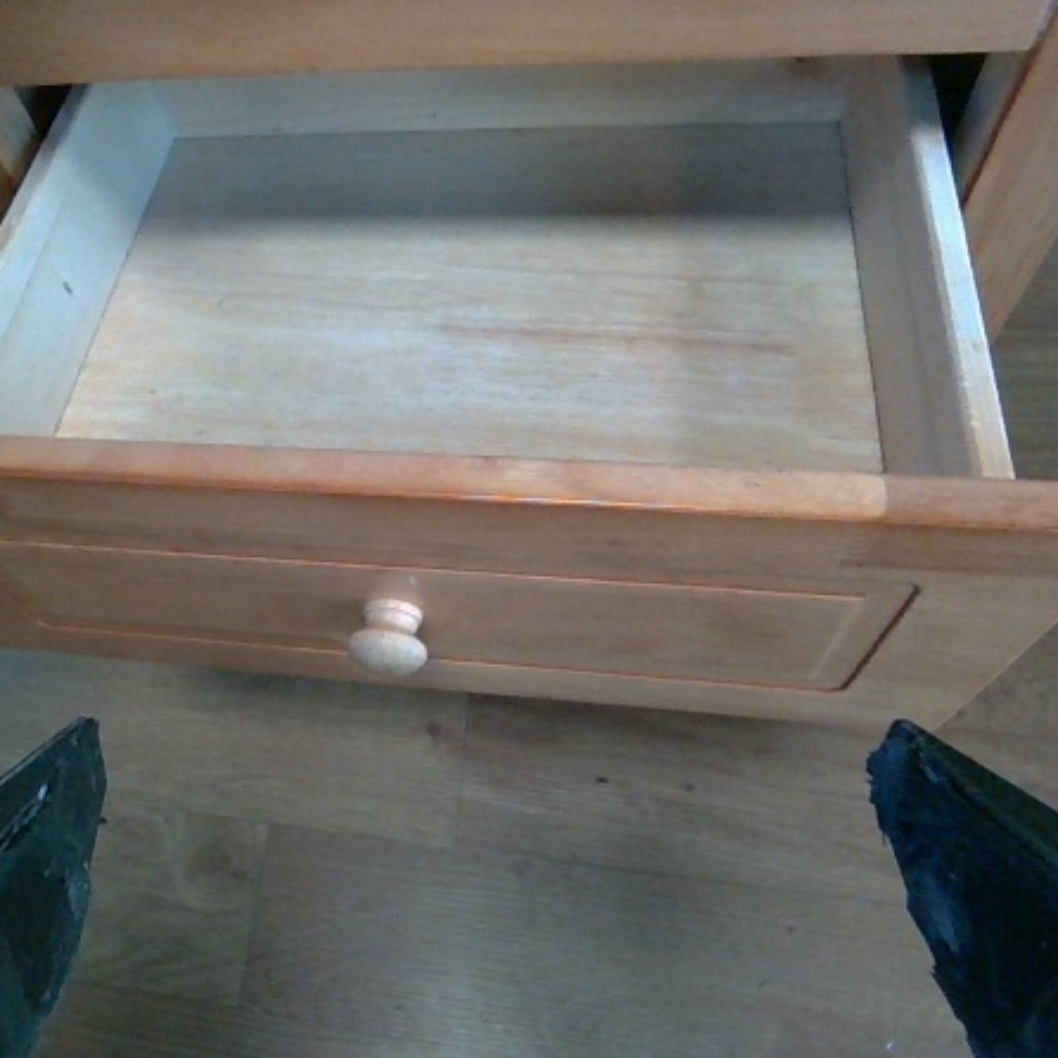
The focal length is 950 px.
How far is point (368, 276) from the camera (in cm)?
41.9
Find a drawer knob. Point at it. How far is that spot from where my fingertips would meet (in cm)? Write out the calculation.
Where the fingertips would meet: pixel (467, 743), depth ~ 10.0 cm
Drawer knob: pixel (387, 648), depth ~ 28.4 cm
Ahead = object depth - fingertip depth = 28.4 - 10.0 = 18.4 cm
Right of the fingertips ~ -0.9 cm
Down from the fingertips ~ 1.3 cm
Total distance = sqrt(ahead**2 + right**2 + down**2) = sqrt(18.4**2 + (-0.9)**2 + 1.3**2) = 18.5 cm
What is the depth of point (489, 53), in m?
0.306
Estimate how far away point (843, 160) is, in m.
0.410
